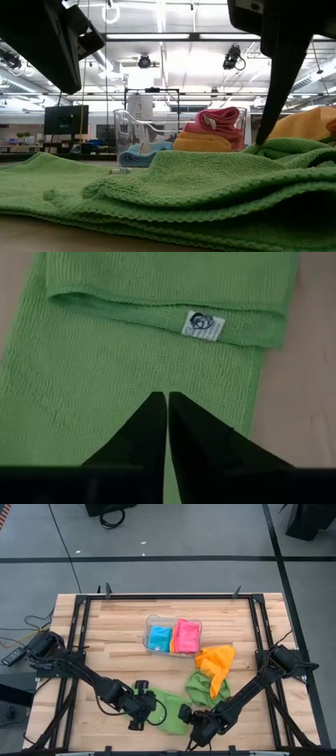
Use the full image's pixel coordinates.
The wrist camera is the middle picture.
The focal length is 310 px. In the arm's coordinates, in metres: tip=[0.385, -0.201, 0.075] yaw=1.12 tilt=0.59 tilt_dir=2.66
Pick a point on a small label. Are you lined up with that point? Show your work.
Small label: at (202, 324)
Going straight down, the gripper lands at: (157, 417)
Offset right in the image ≈ 0.026 m
Offset up in the image ≈ 0.054 m
Image right, in the arm's axes = (cos(yaw), sin(yaw)) = (cos(1.12), sin(1.12)) = (0.436, 0.900)
Image up, in the arm's axes = (-sin(yaw), cos(yaw)) = (-0.900, 0.436)
Move = offset right * image right + offset up * image up = 0.026 * (0.436, 0.900) + 0.054 * (-0.900, 0.436) = (-0.037, 0.047) m
Goal = tip + move = (0.385, -0.201) + (-0.037, 0.047) = (0.348, -0.154) m
Distance to move = sqrt((-0.037)^2 + 0.047^2) = 0.060 m
Lined up (within 0.02 m)? 0.060 >= 0.02, so no
